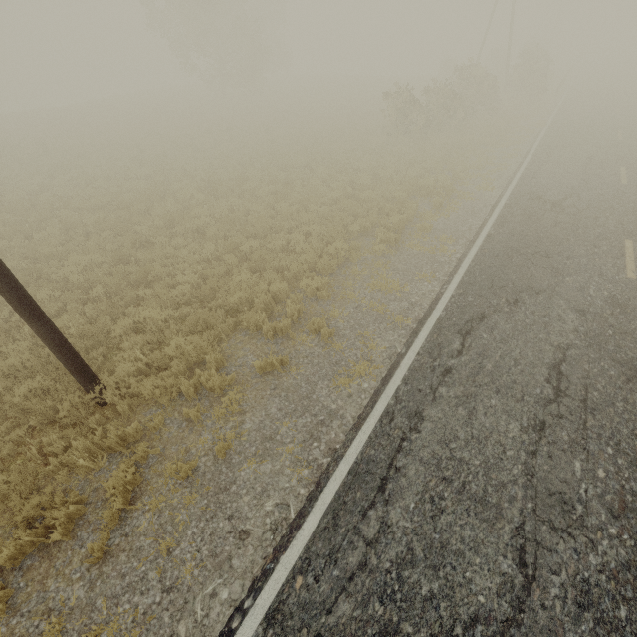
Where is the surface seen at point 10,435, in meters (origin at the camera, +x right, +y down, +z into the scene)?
(-5.34, 2.03, 5.52)

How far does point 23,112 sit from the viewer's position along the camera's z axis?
111 ft

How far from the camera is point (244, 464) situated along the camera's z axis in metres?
5.12

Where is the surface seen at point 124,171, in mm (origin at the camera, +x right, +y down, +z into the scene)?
(-9526, -7224, 15672)

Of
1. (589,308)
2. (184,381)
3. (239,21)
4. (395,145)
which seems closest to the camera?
(184,381)

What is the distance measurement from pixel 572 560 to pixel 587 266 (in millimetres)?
7415

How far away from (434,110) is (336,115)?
755 cm

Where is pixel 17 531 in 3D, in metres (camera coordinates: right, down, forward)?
(-3.97, 2.81, 4.20)

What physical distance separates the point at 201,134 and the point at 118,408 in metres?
23.2

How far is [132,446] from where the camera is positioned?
5.26m

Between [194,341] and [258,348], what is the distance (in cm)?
134

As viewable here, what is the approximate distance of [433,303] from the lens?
307 inches

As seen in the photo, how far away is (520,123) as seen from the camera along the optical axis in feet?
71.1

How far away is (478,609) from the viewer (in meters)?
3.54

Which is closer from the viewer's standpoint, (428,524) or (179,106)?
(428,524)

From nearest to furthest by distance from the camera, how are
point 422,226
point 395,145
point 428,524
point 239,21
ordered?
point 428,524 → point 422,226 → point 395,145 → point 239,21

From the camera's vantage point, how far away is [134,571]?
13.6 feet

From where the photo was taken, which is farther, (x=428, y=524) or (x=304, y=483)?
(x=304, y=483)

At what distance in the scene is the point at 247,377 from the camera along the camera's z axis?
643 centimetres

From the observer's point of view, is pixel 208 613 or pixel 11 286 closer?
pixel 208 613

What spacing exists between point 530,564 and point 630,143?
857 inches

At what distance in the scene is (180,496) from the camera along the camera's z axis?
4.80 meters
